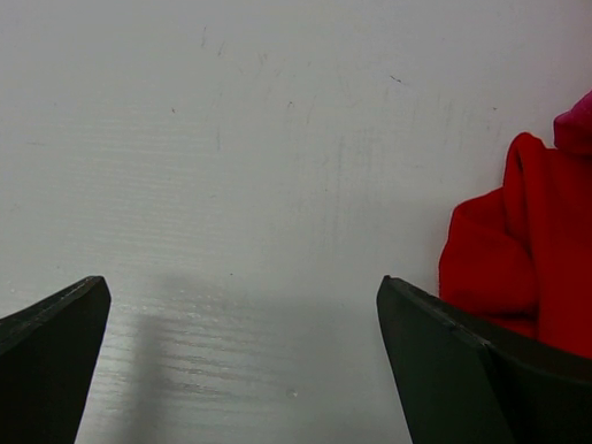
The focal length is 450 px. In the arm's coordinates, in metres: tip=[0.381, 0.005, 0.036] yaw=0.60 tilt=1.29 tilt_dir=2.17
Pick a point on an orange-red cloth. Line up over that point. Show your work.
Orange-red cloth: at (524, 263)
Going straight down, the gripper lands at: (241, 312)
Error right in the picture ~ 0.101 m
Error up in the picture ~ 0.011 m
Picture right, in the arm's axes = (cos(yaw), sin(yaw)) = (cos(0.60), sin(0.60)) = (0.825, 0.565)
Picture up, in the arm's axes = (-sin(yaw), cos(yaw)) = (-0.565, 0.825)
Move = error right * picture right + error up * picture up = 0.101 * (0.825, 0.565) + 0.011 * (-0.565, 0.825) = (0.077, 0.066) m
Target = tip + move = (0.381, 0.005) + (0.077, 0.066) = (0.458, 0.071) m
Distance to move = sqrt(0.077**2 + 0.066**2) = 0.101 m
Lined up before the move (within 0.02 m)? 0.101 >= 0.02, so no
